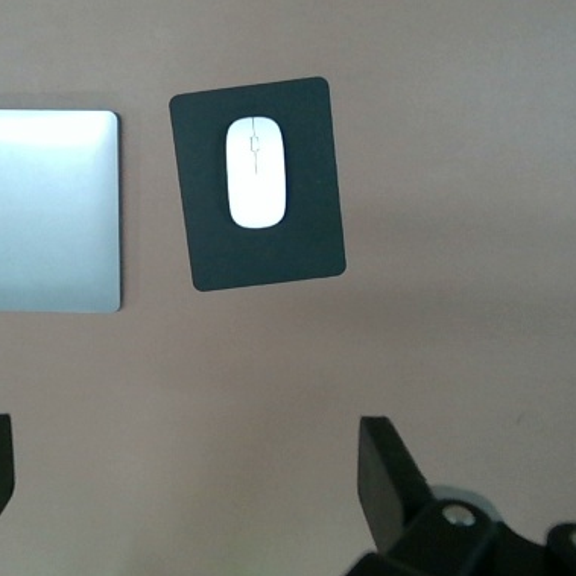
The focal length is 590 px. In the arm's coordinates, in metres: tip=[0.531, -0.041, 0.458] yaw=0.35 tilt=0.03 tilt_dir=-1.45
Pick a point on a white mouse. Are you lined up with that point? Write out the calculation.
White mouse: pixel (256, 149)
Going straight down, the gripper lands at: (215, 233)
Offset right in the picture ≈ 0.043 m
Offset up in the picture ≈ 0.086 m
Picture right, in the arm's axes = (cos(yaw), sin(yaw)) = (cos(0.35), sin(0.35)) = (0.939, 0.343)
Picture up, in the arm's axes = (-sin(yaw), cos(yaw)) = (-0.343, 0.939)
Move = offset right * picture right + offset up * picture up = 0.043 * (0.939, 0.343) + 0.086 * (-0.343, 0.939) = (0.011, 0.096) m
Target = tip + move = (0.531, -0.041) + (0.011, 0.096) = (0.542, 0.055) m
Distance to move = sqrt(0.011^2 + 0.096^2) = 0.097 m
Lined up (within 0.02 m)? 0.097 >= 0.02, so no
